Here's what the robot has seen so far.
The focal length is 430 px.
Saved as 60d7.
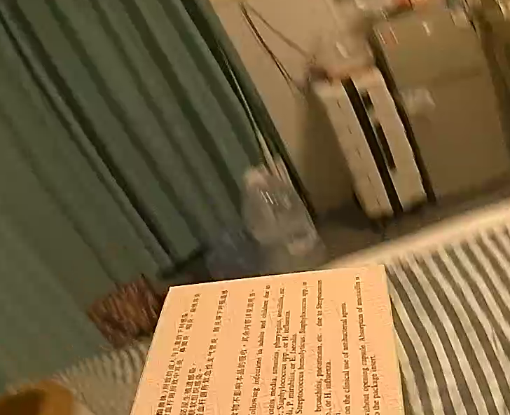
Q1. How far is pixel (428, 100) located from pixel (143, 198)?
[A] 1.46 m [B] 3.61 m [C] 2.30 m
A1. [A] 1.46 m

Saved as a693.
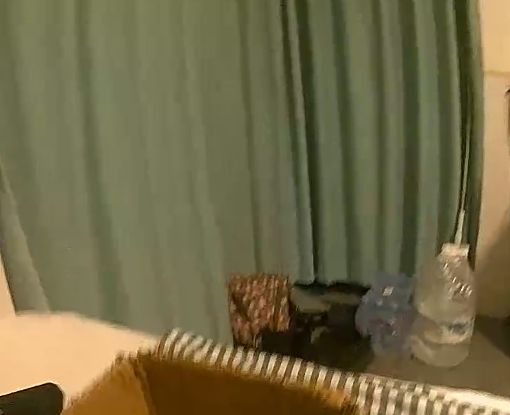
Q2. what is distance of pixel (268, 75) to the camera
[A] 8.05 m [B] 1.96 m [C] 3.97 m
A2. [B] 1.96 m

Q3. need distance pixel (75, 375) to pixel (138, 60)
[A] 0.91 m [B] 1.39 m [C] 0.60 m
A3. [A] 0.91 m

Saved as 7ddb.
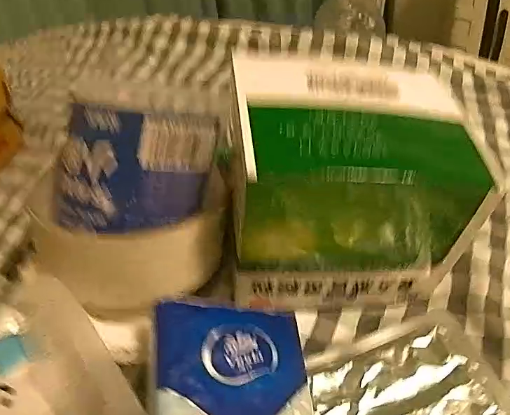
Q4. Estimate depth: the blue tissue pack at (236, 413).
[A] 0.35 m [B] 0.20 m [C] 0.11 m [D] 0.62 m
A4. [C] 0.11 m

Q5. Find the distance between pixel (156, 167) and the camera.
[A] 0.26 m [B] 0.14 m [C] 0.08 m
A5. [B] 0.14 m

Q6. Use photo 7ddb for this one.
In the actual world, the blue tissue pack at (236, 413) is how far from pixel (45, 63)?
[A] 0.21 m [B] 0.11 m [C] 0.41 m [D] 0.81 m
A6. [C] 0.41 m

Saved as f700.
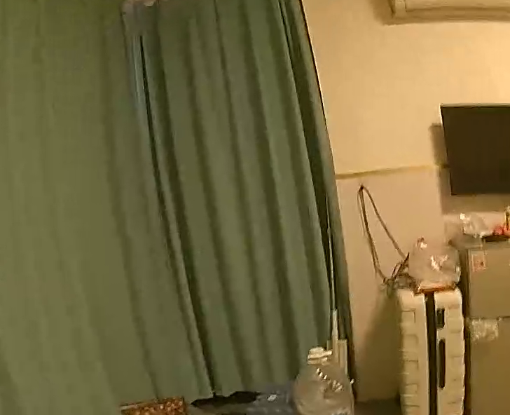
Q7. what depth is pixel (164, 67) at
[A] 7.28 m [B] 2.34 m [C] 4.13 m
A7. [B] 2.34 m

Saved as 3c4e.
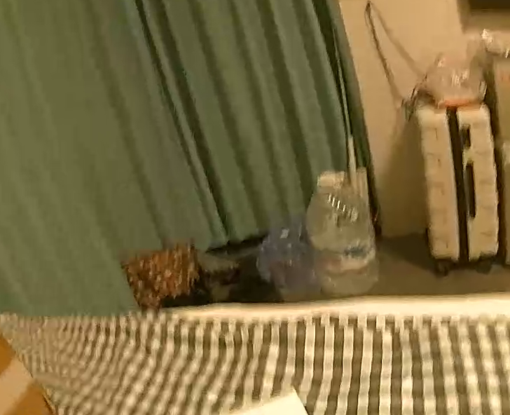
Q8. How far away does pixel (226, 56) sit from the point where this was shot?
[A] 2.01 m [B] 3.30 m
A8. [A] 2.01 m

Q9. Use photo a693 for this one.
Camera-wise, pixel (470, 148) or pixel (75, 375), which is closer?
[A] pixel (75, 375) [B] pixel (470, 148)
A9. [A] pixel (75, 375)

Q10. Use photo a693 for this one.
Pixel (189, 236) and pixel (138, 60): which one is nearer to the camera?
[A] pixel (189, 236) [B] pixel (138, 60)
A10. [B] pixel (138, 60)

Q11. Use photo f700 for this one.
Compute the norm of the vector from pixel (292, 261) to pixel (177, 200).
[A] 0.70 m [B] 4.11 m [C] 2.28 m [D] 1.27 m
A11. [A] 0.70 m

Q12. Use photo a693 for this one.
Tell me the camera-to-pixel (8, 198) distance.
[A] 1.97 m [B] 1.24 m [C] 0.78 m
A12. [C] 0.78 m

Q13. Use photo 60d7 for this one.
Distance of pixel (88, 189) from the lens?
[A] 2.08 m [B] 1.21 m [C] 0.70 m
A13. [A] 2.08 m

